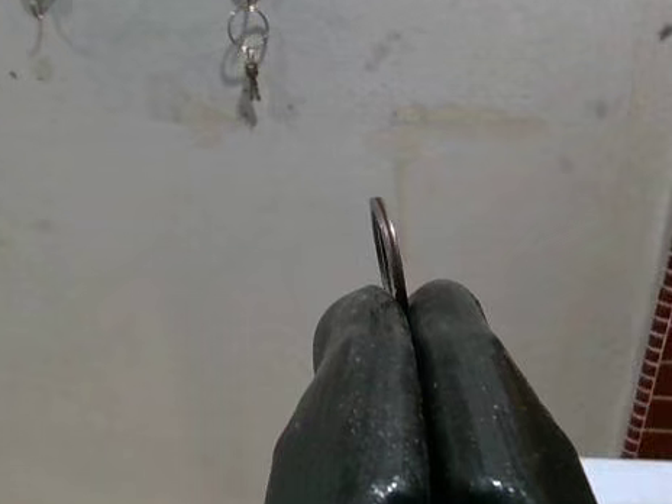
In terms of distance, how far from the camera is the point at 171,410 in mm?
866

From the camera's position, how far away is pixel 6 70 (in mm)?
724

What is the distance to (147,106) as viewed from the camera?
0.707 m

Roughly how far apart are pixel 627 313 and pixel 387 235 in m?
0.681

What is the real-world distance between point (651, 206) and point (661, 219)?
19mm

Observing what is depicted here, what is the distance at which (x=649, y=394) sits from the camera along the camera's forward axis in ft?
2.294

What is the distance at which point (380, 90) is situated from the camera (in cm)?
65.5

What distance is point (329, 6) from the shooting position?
24.85 inches

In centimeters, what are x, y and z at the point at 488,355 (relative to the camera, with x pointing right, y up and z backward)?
(1.9, -1.3, -7.2)

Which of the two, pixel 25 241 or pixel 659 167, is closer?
pixel 659 167

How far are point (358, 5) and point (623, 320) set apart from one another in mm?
477

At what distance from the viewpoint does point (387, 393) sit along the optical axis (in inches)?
2.54

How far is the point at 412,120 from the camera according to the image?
2.168 feet

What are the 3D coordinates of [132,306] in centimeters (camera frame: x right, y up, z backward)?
(-28.3, -7.6, -82.0)

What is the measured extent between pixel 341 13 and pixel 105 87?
0.294 meters

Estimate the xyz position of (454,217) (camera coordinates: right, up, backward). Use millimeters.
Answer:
(139, 40, -693)

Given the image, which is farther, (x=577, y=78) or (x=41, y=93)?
(x=41, y=93)

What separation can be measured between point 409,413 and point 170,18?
688mm

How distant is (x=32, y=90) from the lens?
0.728 metres

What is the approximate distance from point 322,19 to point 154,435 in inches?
25.17

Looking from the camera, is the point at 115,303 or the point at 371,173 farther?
the point at 115,303
